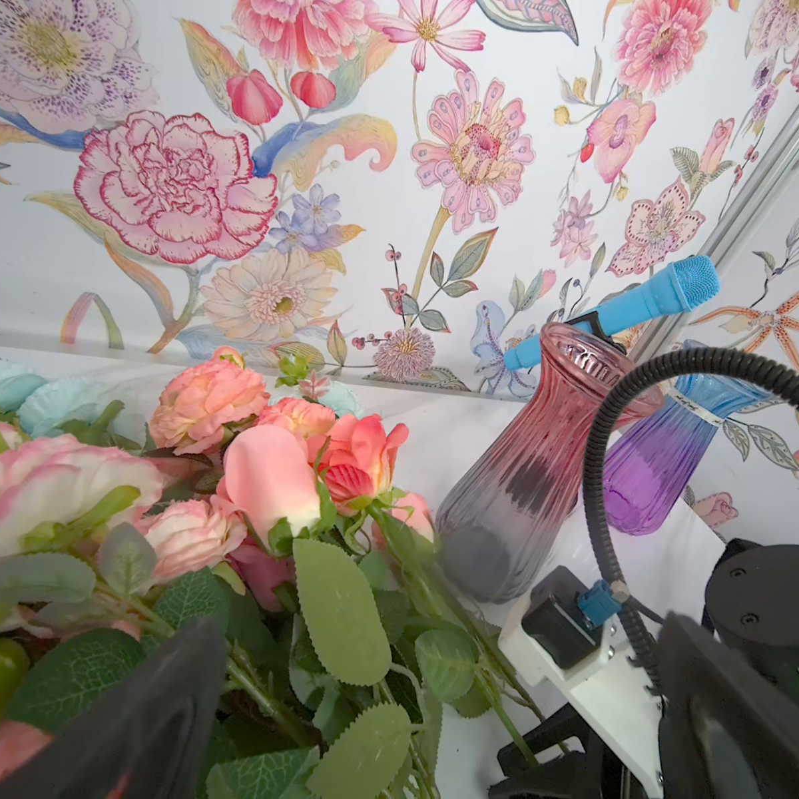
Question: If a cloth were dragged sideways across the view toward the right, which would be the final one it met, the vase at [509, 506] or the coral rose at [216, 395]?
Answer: the vase

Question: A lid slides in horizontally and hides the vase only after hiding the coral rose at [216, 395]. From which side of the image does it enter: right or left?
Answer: left

